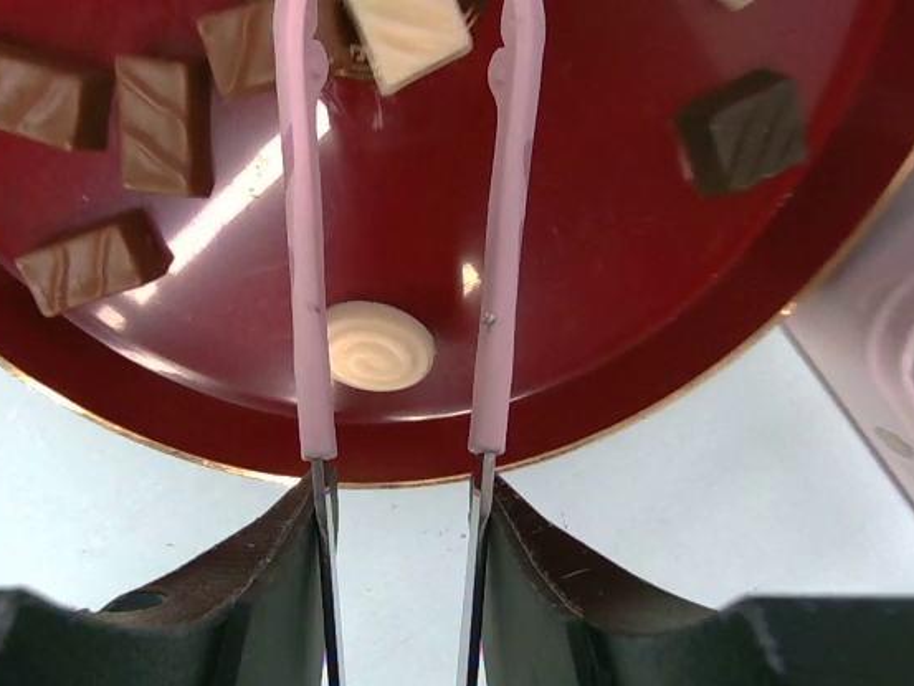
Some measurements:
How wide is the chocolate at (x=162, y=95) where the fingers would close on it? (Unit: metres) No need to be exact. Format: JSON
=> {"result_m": 0.02}
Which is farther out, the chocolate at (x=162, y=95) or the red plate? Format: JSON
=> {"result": "red plate"}
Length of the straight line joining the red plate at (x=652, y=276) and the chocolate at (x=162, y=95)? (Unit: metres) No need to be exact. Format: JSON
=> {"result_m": 0.15}
